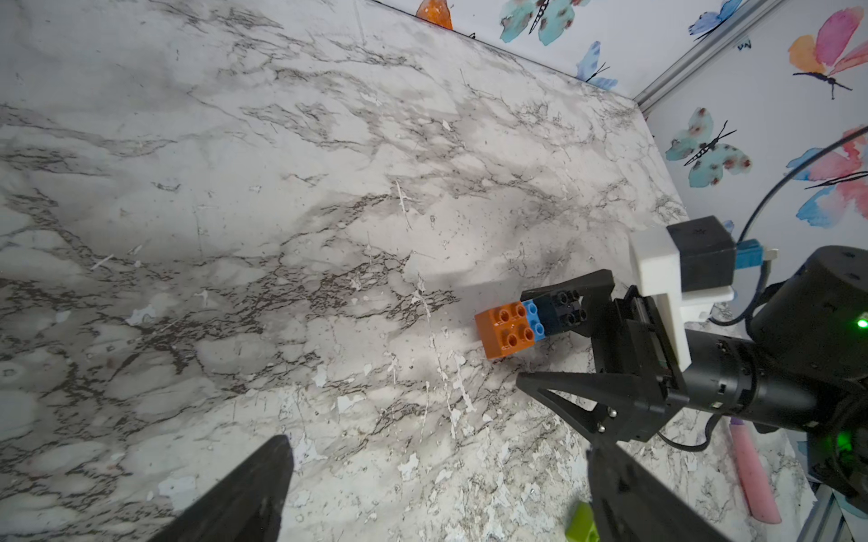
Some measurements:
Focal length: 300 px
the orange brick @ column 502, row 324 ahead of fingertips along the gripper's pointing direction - 12.2 centimeters.
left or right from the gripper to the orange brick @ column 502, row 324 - Right.
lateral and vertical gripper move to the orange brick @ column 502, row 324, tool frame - 4.7 centimeters right; 4.3 centimeters down.
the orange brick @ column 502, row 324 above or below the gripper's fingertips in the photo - Above.
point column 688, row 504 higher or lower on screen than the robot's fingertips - Lower.
